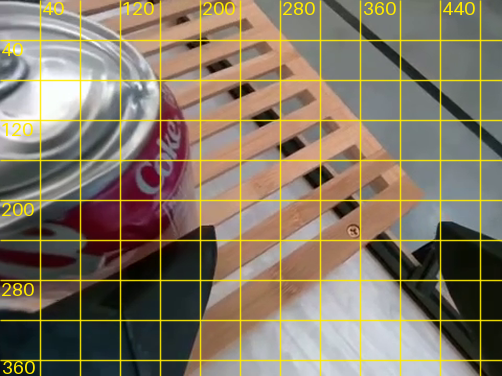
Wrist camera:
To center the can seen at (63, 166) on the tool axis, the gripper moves 5.9 centimeters to the left and 3.5 centimeters up.
